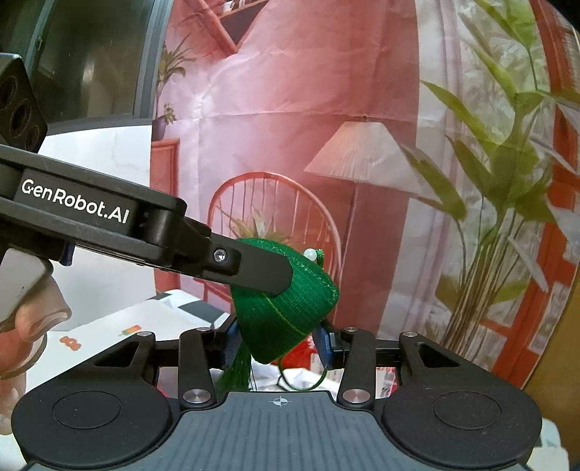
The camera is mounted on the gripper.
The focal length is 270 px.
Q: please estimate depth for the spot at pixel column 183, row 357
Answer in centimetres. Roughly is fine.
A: 7 cm
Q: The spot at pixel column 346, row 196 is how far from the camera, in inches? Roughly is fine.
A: 22 in
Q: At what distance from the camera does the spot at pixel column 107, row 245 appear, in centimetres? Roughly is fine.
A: 7 cm
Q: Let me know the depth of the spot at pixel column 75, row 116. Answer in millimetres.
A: 945 mm
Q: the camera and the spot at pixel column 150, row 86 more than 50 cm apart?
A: Yep
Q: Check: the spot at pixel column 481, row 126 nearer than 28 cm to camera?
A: Nope
